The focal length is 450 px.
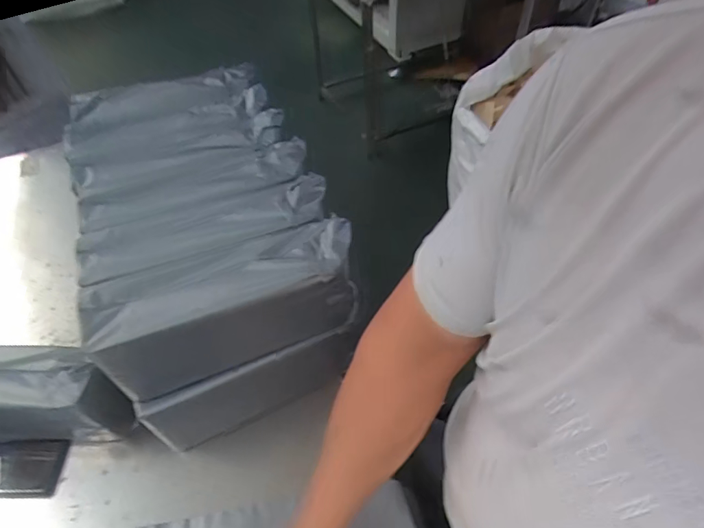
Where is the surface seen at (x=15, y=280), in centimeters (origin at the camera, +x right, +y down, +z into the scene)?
(-71.4, 3.4, 94.8)

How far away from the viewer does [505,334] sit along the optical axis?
282mm

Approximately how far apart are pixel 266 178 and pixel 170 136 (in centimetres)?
19.3

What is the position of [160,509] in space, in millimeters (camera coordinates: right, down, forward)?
(-262, 336, 610)

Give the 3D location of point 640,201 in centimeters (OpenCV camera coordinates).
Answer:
(13.3, -2.9, 20.7)

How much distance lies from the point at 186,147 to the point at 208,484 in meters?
0.49

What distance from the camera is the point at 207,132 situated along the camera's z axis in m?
0.70

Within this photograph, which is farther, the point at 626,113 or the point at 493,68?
the point at 493,68

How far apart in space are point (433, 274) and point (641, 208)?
0.17 metres

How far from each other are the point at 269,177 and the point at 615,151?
491 mm

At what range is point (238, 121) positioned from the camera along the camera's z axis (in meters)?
0.75

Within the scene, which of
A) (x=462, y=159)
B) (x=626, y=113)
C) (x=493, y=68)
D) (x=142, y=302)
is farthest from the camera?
(x=493, y=68)

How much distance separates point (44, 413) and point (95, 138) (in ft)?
1.37

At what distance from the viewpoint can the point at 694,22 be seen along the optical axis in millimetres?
202

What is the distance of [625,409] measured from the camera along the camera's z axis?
213 mm

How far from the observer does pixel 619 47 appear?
0.23 m

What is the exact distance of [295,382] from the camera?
66.9 cm

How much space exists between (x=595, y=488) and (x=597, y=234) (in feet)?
0.43

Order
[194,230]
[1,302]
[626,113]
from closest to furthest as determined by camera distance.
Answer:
1. [626,113]
2. [194,230]
3. [1,302]

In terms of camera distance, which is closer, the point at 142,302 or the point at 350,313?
the point at 142,302

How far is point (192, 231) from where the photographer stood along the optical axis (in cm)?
57.5

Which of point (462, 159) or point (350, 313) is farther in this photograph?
point (462, 159)

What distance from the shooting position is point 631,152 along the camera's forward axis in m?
0.21
